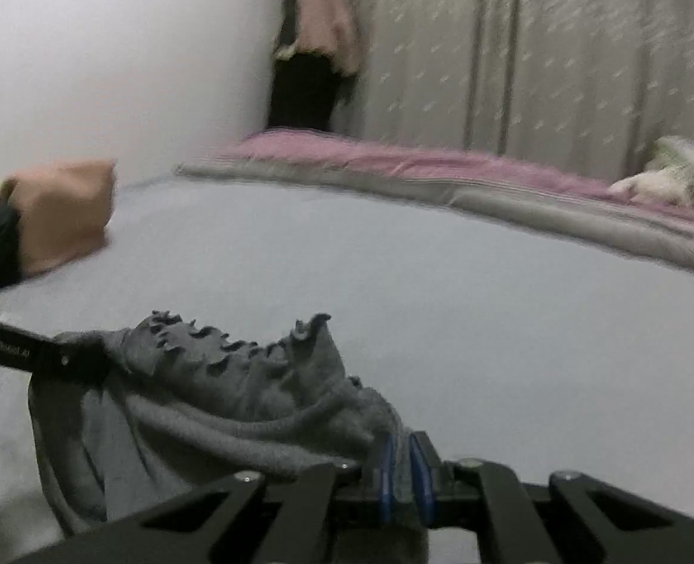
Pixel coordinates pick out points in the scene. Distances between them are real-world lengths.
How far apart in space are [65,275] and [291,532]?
77.4cm

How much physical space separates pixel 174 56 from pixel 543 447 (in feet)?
7.628

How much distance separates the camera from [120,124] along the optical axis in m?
1.784

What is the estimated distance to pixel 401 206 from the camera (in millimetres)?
1083

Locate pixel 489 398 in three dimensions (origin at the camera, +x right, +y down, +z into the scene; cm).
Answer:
(13.3, 10.9, 39.1)

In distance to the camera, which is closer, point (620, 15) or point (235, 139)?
point (620, 15)

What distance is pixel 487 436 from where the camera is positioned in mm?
342

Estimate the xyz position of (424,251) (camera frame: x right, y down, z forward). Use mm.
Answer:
(137, -55, 779)

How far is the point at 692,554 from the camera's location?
42 millimetres

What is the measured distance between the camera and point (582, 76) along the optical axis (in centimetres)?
195.5

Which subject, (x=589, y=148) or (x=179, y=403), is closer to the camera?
(x=179, y=403)

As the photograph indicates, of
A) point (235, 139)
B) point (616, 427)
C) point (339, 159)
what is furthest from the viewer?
point (235, 139)

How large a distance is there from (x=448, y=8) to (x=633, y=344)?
2372 millimetres

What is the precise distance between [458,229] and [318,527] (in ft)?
2.950

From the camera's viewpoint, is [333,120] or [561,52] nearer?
[561,52]

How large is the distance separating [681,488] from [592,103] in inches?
90.44

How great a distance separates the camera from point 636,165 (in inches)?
78.35

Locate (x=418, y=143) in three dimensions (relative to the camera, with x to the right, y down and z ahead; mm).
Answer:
(399, -814, 2485)

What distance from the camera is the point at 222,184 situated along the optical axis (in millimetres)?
1315

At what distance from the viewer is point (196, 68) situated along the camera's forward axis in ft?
6.826

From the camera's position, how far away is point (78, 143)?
5.296 feet

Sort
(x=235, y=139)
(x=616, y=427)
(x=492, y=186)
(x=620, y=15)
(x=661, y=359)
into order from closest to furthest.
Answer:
(x=616, y=427), (x=661, y=359), (x=492, y=186), (x=620, y=15), (x=235, y=139)

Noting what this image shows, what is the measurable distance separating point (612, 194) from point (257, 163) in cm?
102.5
